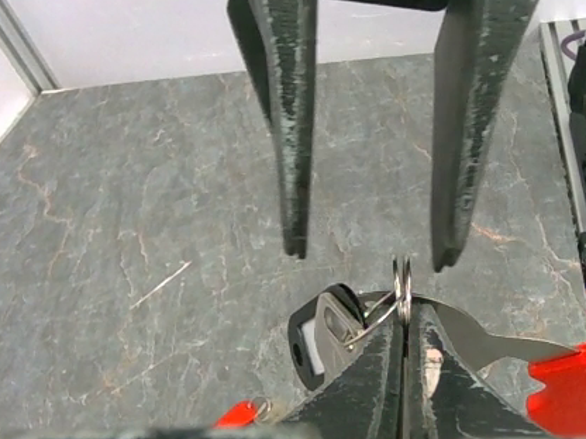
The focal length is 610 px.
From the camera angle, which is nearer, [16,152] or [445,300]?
[445,300]

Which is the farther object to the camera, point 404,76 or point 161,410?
point 404,76

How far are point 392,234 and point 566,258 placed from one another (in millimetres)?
164

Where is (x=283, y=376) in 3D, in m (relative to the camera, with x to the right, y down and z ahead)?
(-0.006, 0.127, 0.499)

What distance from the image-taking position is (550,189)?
0.561m

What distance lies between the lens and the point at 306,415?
0.083 metres

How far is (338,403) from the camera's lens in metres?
0.087

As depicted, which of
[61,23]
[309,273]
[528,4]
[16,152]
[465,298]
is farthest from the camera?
[61,23]

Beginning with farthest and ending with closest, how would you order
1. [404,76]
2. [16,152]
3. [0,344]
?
[16,152]
[404,76]
[0,344]

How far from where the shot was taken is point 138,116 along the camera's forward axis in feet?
2.771

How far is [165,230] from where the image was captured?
668 millimetres

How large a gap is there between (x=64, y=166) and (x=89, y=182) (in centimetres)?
5.7

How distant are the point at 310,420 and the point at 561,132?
0.611 m

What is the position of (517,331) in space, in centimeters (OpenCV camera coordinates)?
(17.9, 9.0, 46.3)

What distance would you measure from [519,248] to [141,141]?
19.26 inches

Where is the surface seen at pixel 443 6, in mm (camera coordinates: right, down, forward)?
(42, -60, 168)

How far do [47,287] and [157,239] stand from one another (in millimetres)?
112

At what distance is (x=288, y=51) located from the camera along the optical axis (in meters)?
0.119

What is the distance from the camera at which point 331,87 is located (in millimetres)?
784

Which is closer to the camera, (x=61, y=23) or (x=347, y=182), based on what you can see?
(x=347, y=182)

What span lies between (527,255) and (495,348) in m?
0.390

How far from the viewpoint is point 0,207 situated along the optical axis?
77.1cm

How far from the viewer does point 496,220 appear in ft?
1.807
